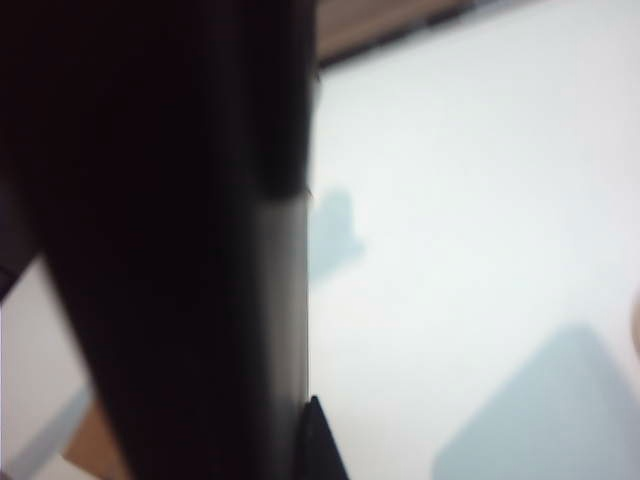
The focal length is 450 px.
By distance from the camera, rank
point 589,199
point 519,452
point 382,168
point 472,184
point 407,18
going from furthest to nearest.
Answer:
point 407,18
point 382,168
point 472,184
point 589,199
point 519,452

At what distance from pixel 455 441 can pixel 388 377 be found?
0.195ft

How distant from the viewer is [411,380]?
29.0 centimetres

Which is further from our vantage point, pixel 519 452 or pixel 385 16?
pixel 385 16

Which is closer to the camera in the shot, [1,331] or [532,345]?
[532,345]

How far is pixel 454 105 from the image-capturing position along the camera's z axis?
432 mm

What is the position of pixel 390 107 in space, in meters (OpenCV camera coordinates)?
(0.070, -0.142, 0.494)

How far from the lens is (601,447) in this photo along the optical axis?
21.6cm

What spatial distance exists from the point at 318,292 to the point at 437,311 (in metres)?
0.112

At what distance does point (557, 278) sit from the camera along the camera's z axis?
0.908ft

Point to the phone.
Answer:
(150, 250)

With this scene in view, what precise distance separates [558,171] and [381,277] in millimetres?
147

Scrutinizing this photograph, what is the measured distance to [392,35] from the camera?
59.4cm

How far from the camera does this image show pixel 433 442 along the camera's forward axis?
260 millimetres

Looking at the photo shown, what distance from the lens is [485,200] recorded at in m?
0.343

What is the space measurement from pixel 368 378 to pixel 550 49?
0.324m

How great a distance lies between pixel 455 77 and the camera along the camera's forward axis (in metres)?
0.458

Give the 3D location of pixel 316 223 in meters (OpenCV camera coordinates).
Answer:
(-0.009, -0.015, 0.445)
